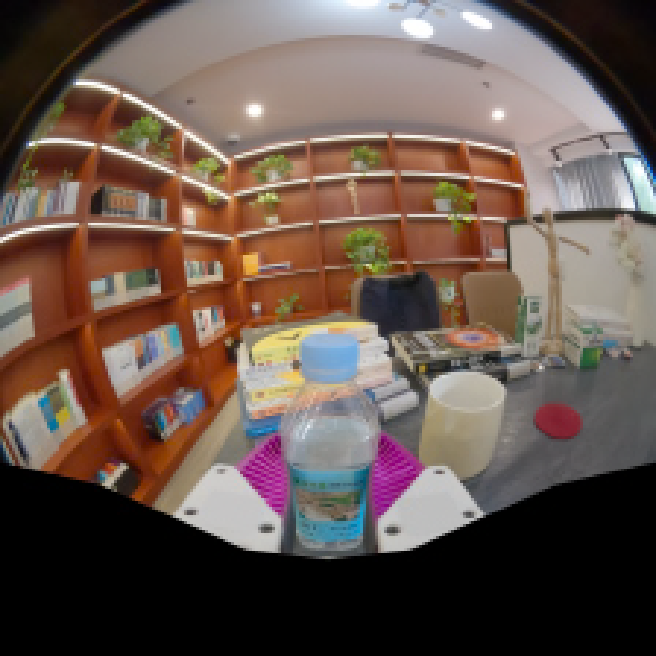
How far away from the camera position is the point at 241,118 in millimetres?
1529

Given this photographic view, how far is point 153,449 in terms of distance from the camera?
45.18 inches

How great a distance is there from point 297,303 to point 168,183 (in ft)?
5.42

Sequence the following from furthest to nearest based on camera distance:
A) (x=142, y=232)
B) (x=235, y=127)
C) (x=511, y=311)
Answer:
(x=235, y=127)
(x=142, y=232)
(x=511, y=311)

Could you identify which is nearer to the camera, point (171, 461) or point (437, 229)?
point (171, 461)

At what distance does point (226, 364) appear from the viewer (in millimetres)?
2506

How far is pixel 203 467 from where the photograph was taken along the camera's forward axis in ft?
3.74

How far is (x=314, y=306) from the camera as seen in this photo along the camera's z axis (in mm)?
2508

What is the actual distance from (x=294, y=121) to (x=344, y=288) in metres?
1.72

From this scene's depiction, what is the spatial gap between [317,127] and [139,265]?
198.6 cm

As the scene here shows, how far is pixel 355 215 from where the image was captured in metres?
2.13

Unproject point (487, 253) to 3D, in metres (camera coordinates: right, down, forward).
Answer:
(1.626, -0.754, 2.189)

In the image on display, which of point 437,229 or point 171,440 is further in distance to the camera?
point 437,229

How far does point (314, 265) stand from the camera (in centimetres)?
240.0

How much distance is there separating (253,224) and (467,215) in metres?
2.11

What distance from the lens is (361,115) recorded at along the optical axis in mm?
1720

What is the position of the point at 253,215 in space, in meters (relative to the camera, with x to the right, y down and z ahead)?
(-0.766, -1.118, 2.321)

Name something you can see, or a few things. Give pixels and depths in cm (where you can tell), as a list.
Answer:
- worktop [572,440]
- water bottle [332,455]
- red disc [557,423]
- pale cup [461,423]: 18.2 cm
